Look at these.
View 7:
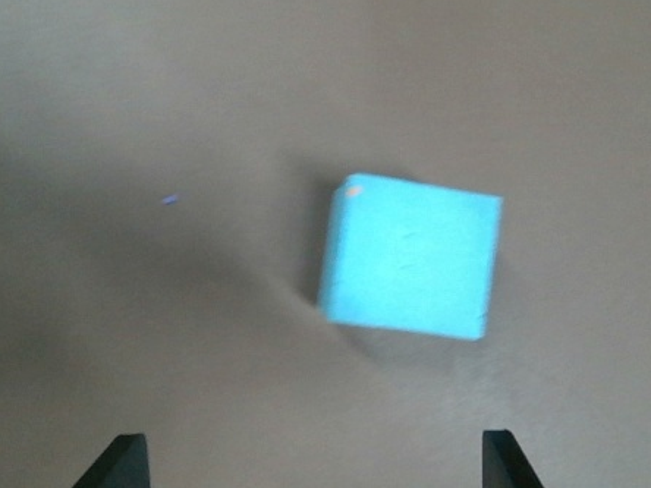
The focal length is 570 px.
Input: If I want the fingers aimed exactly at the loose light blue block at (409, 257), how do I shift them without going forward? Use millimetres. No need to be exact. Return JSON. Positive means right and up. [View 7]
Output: {"right_mm": 34, "up_mm": 42}
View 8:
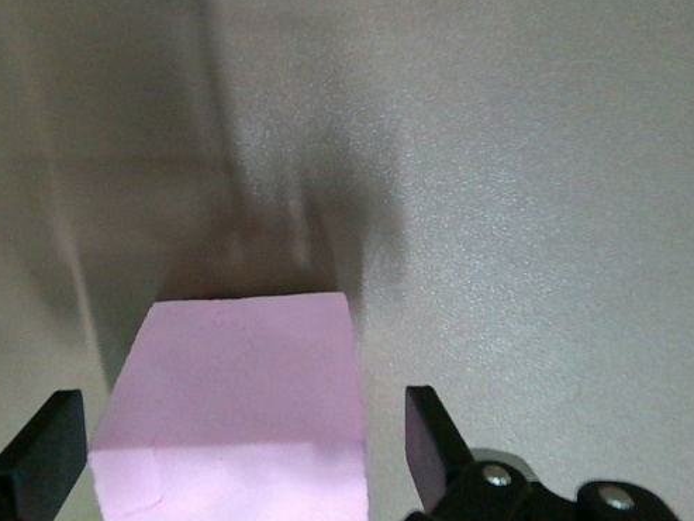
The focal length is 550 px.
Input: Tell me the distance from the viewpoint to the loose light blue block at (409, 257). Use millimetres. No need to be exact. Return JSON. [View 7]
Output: {"estimate_mm": 225}
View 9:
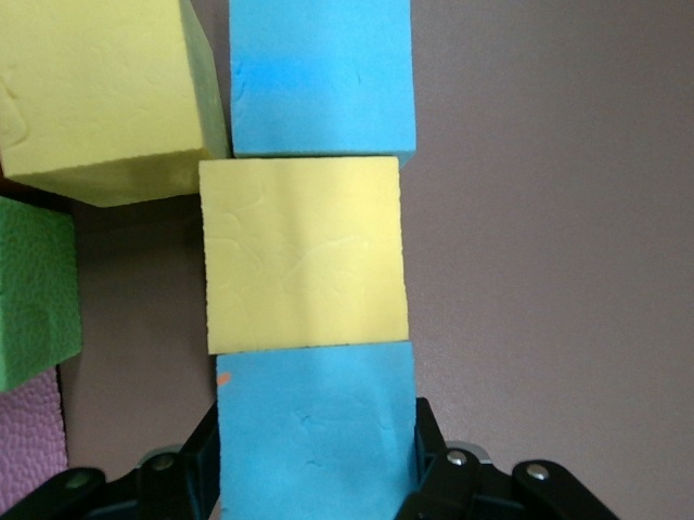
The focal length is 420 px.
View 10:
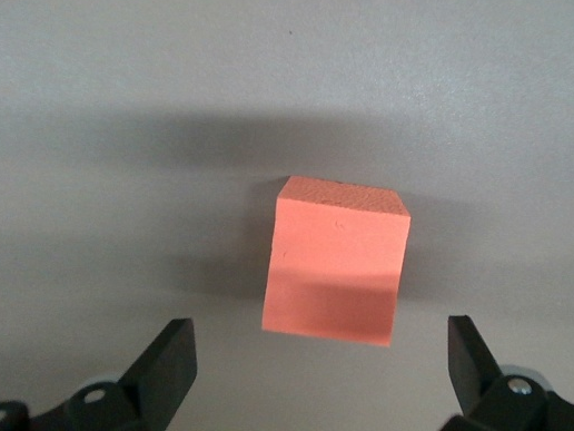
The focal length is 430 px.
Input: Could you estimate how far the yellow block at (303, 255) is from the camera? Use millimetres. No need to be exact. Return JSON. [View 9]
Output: {"estimate_mm": 130}
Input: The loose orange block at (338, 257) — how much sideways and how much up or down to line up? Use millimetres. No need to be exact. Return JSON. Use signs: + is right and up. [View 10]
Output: {"right_mm": 6, "up_mm": 16}
